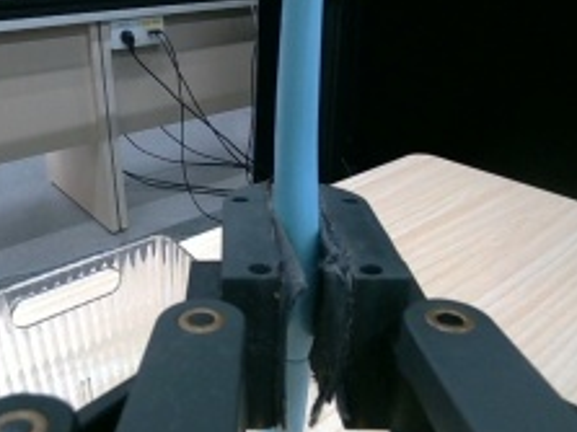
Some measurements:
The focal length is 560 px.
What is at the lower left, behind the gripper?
A clear ribbed basket
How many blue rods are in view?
There is one blue rod.
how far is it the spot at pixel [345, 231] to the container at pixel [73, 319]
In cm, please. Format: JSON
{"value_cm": 21.3}
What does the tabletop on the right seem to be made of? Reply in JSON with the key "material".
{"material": "wood or wood laminate"}
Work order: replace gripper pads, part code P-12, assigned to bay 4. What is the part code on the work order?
The part code is P-12.
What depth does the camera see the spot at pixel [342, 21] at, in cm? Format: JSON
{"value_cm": 140.7}
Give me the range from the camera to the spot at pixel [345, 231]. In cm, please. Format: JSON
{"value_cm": 9.3}
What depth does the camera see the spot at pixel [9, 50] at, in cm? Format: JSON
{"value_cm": 136.7}
